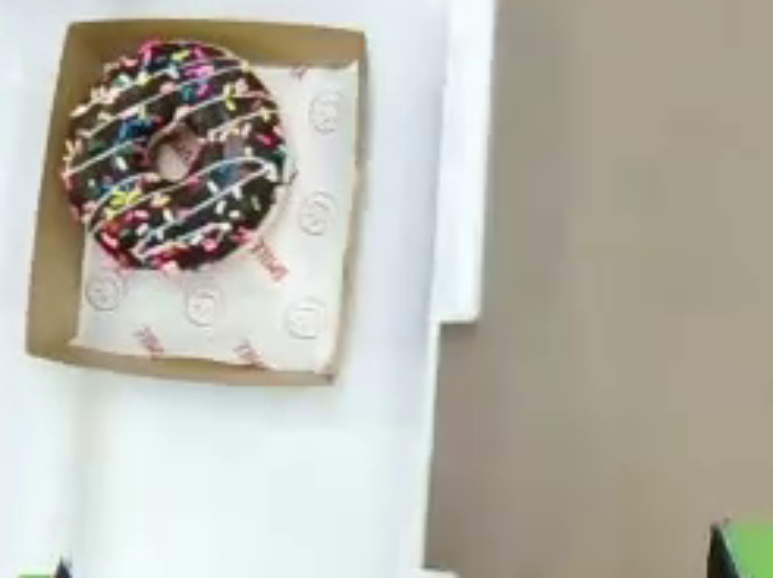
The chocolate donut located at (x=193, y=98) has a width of 9.2 cm.
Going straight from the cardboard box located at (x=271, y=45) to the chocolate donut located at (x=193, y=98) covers 4.4 cm.
